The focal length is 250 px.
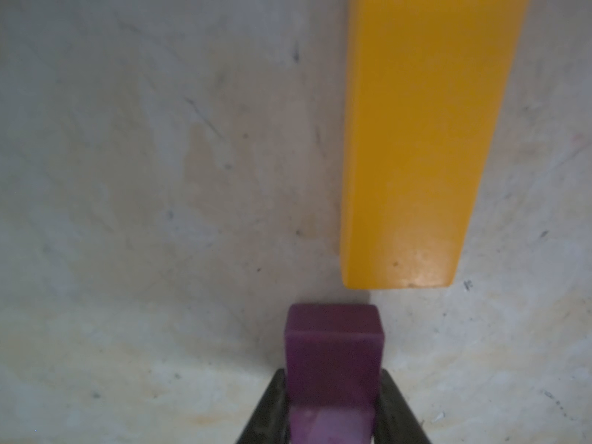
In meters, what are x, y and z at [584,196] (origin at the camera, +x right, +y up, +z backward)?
(0.079, 0.007, -0.060)

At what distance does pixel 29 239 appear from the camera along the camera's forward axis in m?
0.076

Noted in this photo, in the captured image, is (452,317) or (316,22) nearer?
(316,22)

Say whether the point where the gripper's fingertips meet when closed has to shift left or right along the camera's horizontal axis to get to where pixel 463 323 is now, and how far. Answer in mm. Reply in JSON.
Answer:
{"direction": "right", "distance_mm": 48}

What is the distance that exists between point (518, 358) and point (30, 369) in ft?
0.595

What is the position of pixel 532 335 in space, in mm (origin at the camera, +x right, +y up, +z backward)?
(87, -39, -81)

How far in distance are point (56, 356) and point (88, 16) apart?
10.0 centimetres

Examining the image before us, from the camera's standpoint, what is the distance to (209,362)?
9.3 centimetres

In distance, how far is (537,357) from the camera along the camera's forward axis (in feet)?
0.280

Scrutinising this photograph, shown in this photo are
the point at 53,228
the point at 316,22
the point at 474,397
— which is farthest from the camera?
the point at 474,397

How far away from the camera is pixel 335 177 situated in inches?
2.45

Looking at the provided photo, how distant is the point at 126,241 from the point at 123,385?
62 millimetres

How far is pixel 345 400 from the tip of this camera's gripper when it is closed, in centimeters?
1.9

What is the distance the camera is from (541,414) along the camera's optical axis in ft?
0.326

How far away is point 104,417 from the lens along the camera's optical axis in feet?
0.355

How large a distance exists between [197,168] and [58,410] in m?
0.117

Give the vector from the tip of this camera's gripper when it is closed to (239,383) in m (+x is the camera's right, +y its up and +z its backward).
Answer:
(-0.032, -0.004, -0.004)

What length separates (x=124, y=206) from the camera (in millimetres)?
70

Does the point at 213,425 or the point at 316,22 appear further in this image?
the point at 213,425

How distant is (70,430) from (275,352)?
9.9cm

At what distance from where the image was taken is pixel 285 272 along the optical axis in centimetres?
7.5

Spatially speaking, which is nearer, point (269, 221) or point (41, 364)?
point (269, 221)

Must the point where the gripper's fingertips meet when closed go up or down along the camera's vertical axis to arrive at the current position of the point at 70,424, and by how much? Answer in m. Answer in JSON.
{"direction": "down", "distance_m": 0.025}

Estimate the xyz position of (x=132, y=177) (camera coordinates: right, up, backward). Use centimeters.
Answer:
(-4.0, 1.0, -6.6)

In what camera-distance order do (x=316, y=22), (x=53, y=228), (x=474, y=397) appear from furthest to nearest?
(x=474, y=397)
(x=53, y=228)
(x=316, y=22)

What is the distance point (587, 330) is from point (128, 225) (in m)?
0.157

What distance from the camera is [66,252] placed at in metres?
0.077
